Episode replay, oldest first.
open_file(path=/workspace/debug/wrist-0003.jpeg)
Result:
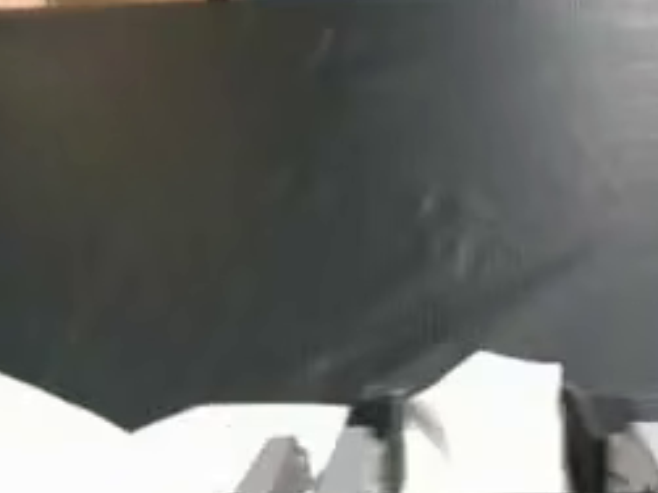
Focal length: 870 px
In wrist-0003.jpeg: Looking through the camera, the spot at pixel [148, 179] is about 35.3 cm away.
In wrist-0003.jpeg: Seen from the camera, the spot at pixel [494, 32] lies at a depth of 41.7 cm.
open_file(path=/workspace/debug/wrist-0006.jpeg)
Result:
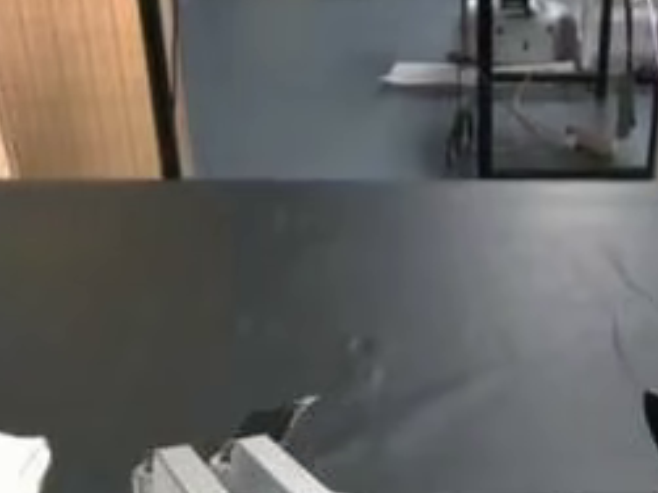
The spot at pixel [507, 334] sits 43.6 cm from the camera.
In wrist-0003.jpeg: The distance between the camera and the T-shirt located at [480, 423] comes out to 24.5 cm.
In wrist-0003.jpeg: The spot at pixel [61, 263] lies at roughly 31.8 cm from the camera.
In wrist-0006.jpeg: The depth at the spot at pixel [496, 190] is 59.1 cm.
